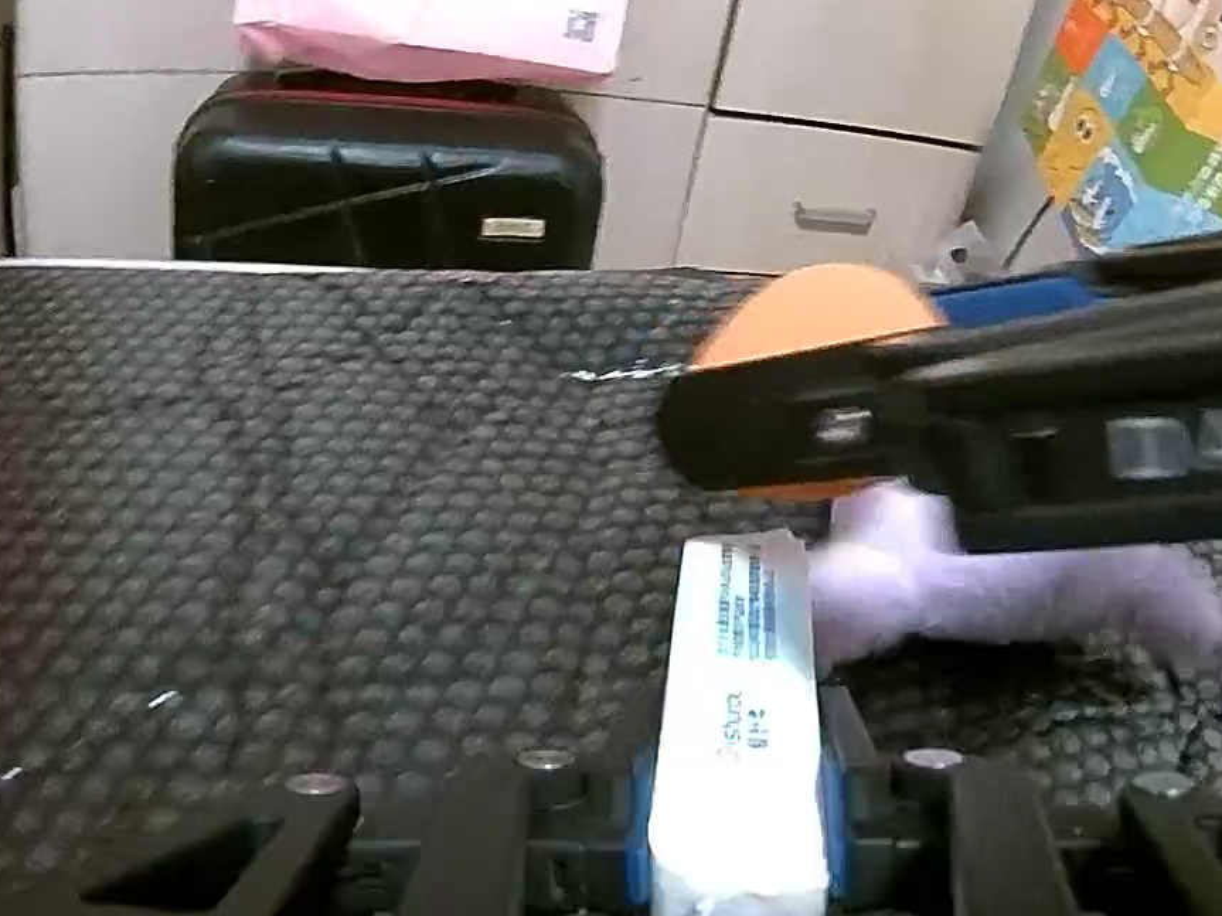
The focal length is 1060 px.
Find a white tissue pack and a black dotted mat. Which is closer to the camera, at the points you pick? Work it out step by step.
White tissue pack: pixel (738, 725), depth ≈ 11.6 cm
Black dotted mat: pixel (264, 524), depth ≈ 20.7 cm
Compare the depths: 11.6 < 20.7
Closer: white tissue pack
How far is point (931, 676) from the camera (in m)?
0.218
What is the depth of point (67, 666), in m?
0.162
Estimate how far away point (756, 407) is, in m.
0.140
